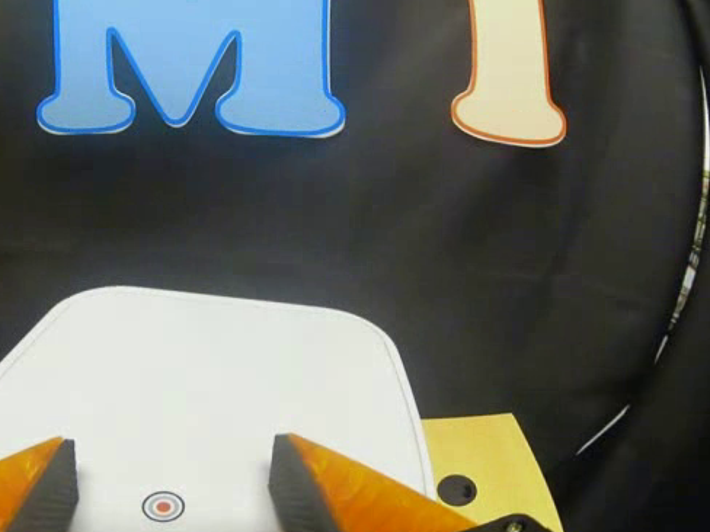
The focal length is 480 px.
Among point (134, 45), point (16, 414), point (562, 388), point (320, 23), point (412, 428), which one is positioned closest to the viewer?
point (16, 414)

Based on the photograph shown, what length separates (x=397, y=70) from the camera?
46.3cm

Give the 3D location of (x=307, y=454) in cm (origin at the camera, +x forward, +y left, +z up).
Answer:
(14.3, 1.1, -7.0)

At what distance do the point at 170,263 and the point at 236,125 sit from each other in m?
0.194

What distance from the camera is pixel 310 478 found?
0.128 m

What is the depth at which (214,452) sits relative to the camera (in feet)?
0.535

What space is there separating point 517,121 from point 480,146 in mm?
64

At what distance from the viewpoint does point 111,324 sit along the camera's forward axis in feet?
0.735

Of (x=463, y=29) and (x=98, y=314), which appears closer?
(x=98, y=314)

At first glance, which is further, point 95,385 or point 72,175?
point 72,175

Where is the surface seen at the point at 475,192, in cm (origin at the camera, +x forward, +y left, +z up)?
(54.9, -15.1, 9.5)

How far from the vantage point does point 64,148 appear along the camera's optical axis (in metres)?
0.405

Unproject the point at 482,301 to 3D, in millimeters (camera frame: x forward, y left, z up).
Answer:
(620, -178, -54)

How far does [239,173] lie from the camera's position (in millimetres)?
471

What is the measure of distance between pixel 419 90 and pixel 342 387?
0.387m

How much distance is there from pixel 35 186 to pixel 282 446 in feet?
1.470

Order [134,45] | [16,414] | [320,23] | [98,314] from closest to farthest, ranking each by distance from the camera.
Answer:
[16,414] → [98,314] → [134,45] → [320,23]

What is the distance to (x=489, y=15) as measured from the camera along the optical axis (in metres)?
0.457

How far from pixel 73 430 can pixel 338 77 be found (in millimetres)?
434

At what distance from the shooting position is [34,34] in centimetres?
33.6

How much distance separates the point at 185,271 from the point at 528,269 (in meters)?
0.453

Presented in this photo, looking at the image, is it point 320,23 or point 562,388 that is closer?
point 320,23

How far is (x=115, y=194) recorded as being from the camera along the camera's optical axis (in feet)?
1.461
